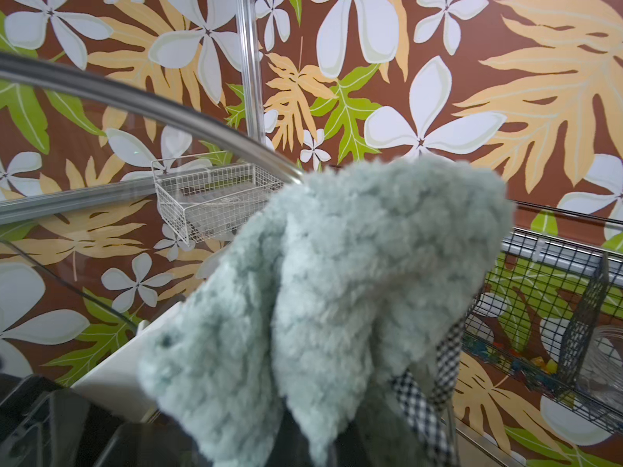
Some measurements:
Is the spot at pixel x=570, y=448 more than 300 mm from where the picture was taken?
Yep.
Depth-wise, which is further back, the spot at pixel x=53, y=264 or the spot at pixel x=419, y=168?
spot at pixel x=53, y=264
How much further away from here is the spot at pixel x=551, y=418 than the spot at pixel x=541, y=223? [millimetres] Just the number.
68
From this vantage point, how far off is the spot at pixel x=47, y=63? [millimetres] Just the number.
71
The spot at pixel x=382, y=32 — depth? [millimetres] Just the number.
432
